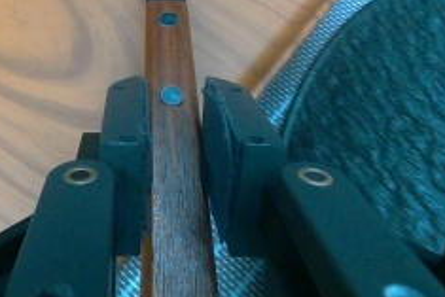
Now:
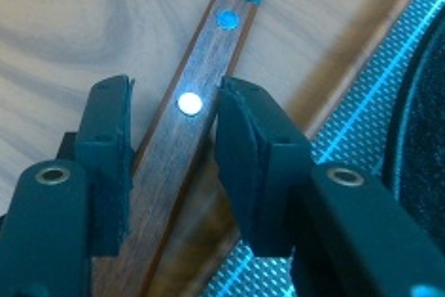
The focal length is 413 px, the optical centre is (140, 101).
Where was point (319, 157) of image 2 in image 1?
hidden
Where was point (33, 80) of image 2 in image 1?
[14, 92]
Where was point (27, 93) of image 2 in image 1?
[9, 103]
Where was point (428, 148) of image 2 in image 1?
[310, 146]
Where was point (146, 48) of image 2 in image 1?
[104, 66]
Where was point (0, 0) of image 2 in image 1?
out of view
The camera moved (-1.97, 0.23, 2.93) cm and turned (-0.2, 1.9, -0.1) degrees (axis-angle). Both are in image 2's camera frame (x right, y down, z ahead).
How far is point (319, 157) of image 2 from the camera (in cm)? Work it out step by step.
Same point in image 1: hidden, so can't triangulate
Depth by eye ~ 11.3 cm
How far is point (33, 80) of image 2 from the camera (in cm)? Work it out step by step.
Same point in image 1: (14, 92)
Lens distortion: small
With the camera's turn undone = (14, 92) rotated by (0.2, -1.9, 0.1) degrees = (-1, 90)
Shift in x = -1 - 33 = -34 px
Pixels from centre = -1 - 140 = -141 px
Depth = (focal length * move right - pixels from centre * move ahead) / shift = (413 * (-1.97) - (-141) * 2.93) / (-34) = (-813.61 - (-413.13)) / (-34) = -400.48 / (-34) = 11.8 cm
